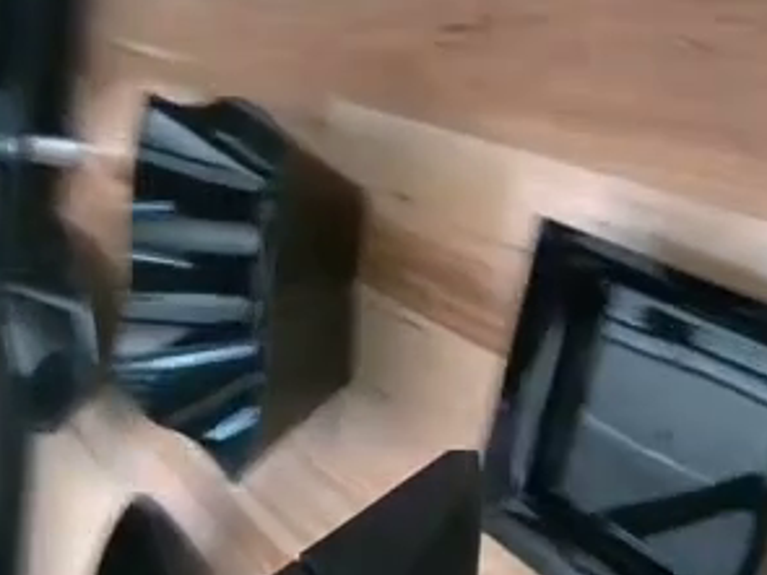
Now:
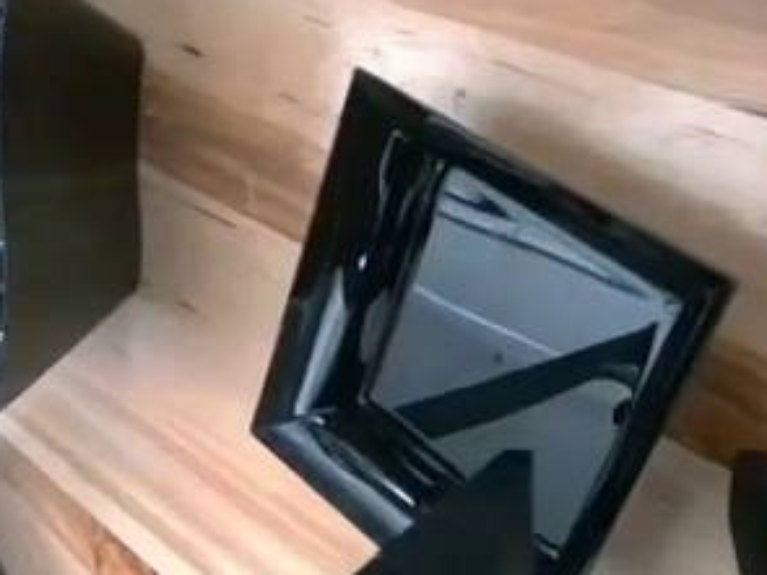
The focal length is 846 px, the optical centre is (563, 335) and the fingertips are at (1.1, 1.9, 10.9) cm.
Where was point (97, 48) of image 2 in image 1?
[337, 200]
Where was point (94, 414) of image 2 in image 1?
[308, 483]
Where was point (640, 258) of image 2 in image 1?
out of view
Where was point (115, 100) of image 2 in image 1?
[344, 236]
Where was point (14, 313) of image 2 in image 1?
[269, 395]
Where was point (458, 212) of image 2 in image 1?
[622, 335]
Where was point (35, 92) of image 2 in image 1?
[295, 235]
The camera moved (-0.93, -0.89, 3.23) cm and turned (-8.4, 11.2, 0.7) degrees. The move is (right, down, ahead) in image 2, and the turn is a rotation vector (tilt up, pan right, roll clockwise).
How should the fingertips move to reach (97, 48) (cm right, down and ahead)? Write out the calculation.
Match in image 1: (337, 200)
Lens distortion: small, but the parallax is too slight for a reliable depth
Depth: about 15.4 cm
Right of the camera = (x - centre x) * depth / focal length = (97 - 563) * 15.4 / 846 = -8.5 cm
Down from the camera = (y - centre y) * depth / focal length = (48 - 335) * 15.4 / 846 = -5.2 cm
Offset = (right, down, depth) - fingertips = (-8.5, -5.2, 15.4) - (1.1, 1.9, 10.9) = (-9.6, -7.1, 4.5) cm
Between the fingers? no
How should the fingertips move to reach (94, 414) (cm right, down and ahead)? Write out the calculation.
Match in image 1: (308, 483)
Lens distortion: small
With the camera's turn undone = (308, 483) rotated by (8.4, -11.2, -0.7) degrees = (121, 368)
Disparity in y = 368 - 414 = -46 px
Pixels from centre = 368 - 335 = 33 px
Depth = (focal length * move down - pixels from centre * move ahead) / disparity = (846 * (-0.89) - 33 * 3.23) / (-46) = (-752.94 - 106.59) / (-46) = -859.53 / (-46) = 18.7 cm
Right of the camera = (x - centre x) * depth / focal length = (94 - 563) * 18.7 / 846 = -10.4 cm
Down from the camera = (y - centre y) * depth / focal length = (414 - 335) * 18.7 / 846 = 1.7 cm
Offset = (right, down, depth) - fingertips = (-10.4, 1.7, 18.7) - (1.1, 1.9, 10.9) = (-11.5, -0.2, 7.8) cm
Between the fingers? no
